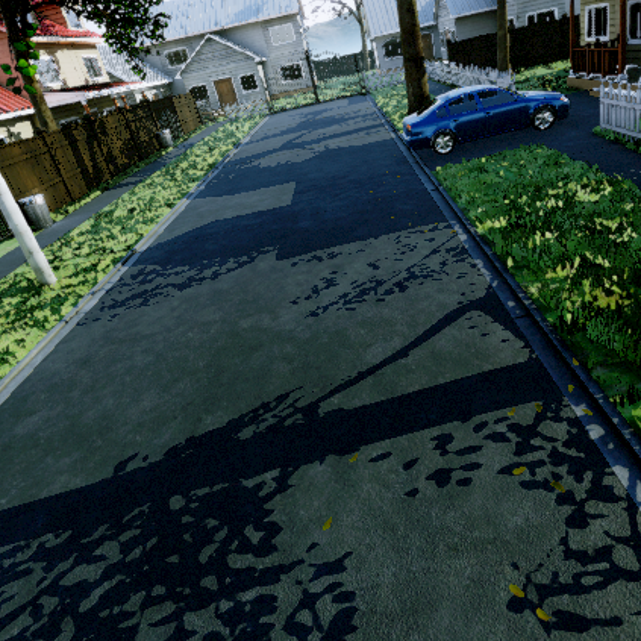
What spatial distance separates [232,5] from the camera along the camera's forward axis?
39.1 meters

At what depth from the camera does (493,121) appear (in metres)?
12.1

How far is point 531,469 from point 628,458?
736 millimetres

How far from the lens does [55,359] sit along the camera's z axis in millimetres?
7573

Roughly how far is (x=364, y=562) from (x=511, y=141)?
1152 centimetres

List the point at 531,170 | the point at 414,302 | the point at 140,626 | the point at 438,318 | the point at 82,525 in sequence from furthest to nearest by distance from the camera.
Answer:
1. the point at 531,170
2. the point at 414,302
3. the point at 438,318
4. the point at 82,525
5. the point at 140,626

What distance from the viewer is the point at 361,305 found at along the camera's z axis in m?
6.68

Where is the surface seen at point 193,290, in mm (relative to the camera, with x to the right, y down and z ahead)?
(-2147, -577, 8572)

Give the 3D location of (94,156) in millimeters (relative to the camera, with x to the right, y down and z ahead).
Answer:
(-8841, -6581, 19417)

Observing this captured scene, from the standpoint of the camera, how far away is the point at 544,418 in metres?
4.21

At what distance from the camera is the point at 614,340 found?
4.76 metres

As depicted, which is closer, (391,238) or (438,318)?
(438,318)

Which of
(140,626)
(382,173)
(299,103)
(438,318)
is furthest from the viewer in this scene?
(299,103)

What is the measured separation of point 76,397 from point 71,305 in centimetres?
335

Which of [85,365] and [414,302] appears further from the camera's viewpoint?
[85,365]

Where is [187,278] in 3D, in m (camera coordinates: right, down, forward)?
(-2.41, -0.84, 9.14)

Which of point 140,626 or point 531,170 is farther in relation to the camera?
point 531,170

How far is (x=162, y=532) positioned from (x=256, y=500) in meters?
0.78

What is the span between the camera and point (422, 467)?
4125 mm

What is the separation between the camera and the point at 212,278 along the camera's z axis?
883cm

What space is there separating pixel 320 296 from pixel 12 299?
6.69 meters

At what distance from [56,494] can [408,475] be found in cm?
334

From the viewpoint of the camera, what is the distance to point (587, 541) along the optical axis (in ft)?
10.7
